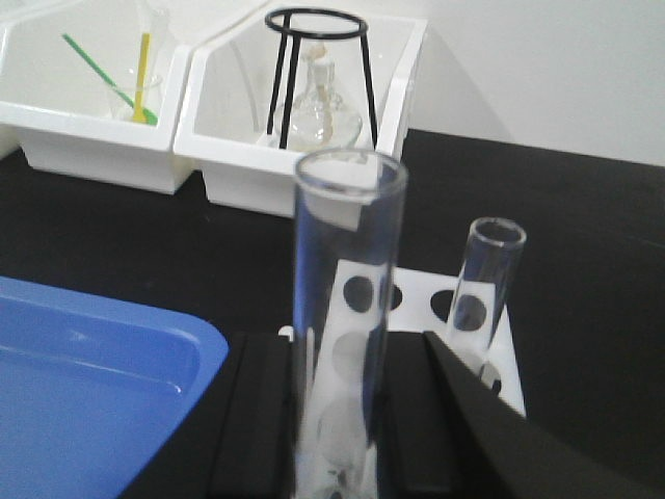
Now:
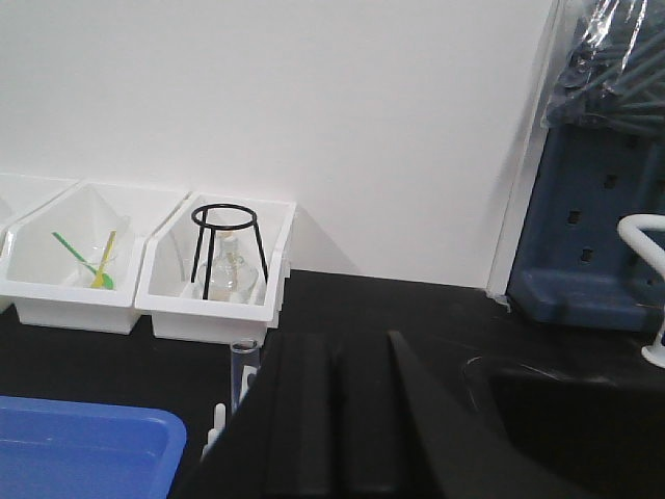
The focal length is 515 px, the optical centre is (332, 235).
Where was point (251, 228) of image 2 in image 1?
[357, 42]
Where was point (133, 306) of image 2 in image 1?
[172, 150]
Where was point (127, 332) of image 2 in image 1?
[170, 191]
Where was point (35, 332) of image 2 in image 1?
[48, 182]
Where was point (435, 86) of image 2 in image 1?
out of view
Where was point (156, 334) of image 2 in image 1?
[210, 197]
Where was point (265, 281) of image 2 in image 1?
[372, 135]
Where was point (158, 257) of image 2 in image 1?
[212, 78]
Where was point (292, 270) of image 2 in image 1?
[411, 130]
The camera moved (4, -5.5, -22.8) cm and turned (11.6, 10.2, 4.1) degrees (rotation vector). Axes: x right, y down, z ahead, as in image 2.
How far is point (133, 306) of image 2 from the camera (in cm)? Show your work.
Match in image 1: (172, 150)
Lens distortion: small
Corrected for the turn = (172, 150) rotated by (-11.6, -10.2, -4.1) degrees = (64, 269)
Shift in x = 64 - 133 = -69 px
Pixels from centre = 64 - 332 = -268 px
Depth = (focal length * move right - pixels from centre * move ahead) / shift = (515 * 4 - (-268) * (-22.8)) / (-69) = (2060 - 6110.4) / (-69) = -4050.4 / (-69) = 58.7 cm
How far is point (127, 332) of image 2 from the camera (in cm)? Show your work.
Match in image 1: (170, 191)
Lens distortion: small
Corrected for the turn = (170, 191) rotated by (-11.6, -10.2, -4.1) degrees = (61, 313)
Shift in x = 61 - 127 = -66 px
Pixels from centre = 61 - 332 = -271 px
Depth = (focal length * move right - pixels from centre * move ahead) / shift = (515 * 4 - (-271) * (-22.8)) / (-66) = (2060 - 6178.8) / (-66) = -4118.8 / (-66) = 62.4 cm
